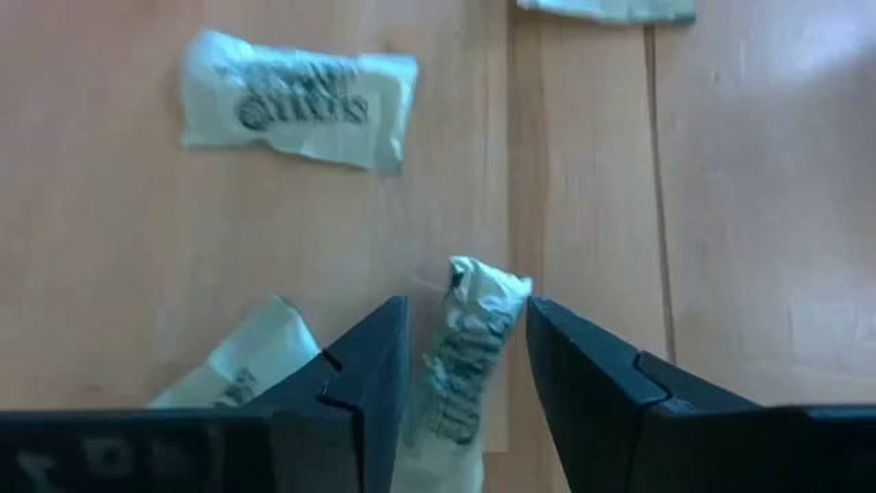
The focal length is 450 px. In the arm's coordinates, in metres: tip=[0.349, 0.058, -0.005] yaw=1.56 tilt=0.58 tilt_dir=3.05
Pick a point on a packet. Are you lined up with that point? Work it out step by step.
Packet: pixel (466, 348)
Going straight down, the gripper lands at: (477, 320)
Error right in the image ~ -0.004 m
Error up in the image ~ -0.006 m
Image right, in the arm's axes = (cos(yaw), sin(yaw)) = (cos(1.56), sin(1.56)) = (0.011, 1.000)
Image up, in the arm's axes = (-sin(yaw), cos(yaw)) = (-1.000, 0.011)
Move = error right * image right + error up * image up = -0.004 * (0.011, 1.000) + (-0.006) * (-1.000, 0.011) = (0.006, -0.004) m
New position = tip + move = (0.349, 0.058) + (0.006, -0.004) = (0.355, 0.054) m
Length of the move = sqrt(0.006**2 + (-0.004)**2) = 0.007 m
Lined up (within 0.02 m)? 0.007 < 0.02, so yes
